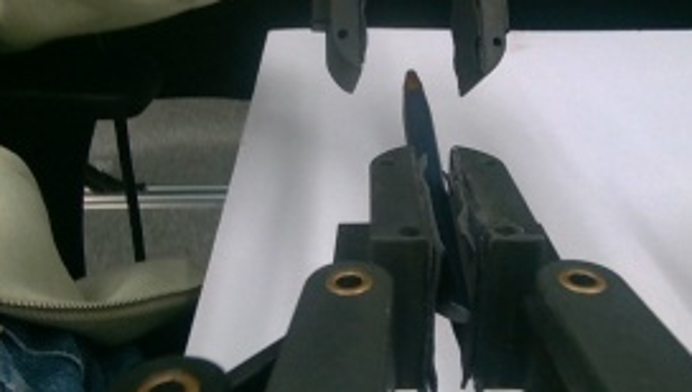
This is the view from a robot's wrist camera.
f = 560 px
sensor-to-surface at (x=8, y=120) distance = 16.1 inches
sensor-to-surface at (x=105, y=151) distance = 64.0 inches
sensor-to-surface at (x=390, y=44) distance = 19.4 inches
